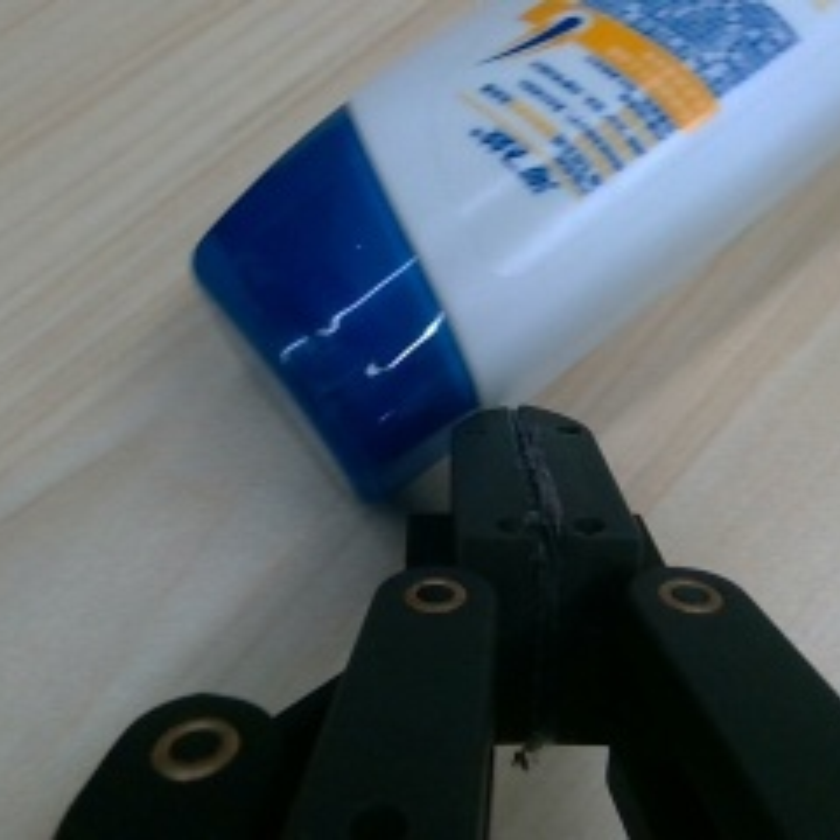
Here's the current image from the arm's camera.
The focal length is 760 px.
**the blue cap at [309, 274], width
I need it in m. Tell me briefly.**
Side to side, the width of the blue cap at [309, 274] is about 0.024 m.

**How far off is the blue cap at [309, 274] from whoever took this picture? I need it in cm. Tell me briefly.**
Measured from the camera, the blue cap at [309, 274] is 10.0 cm away.

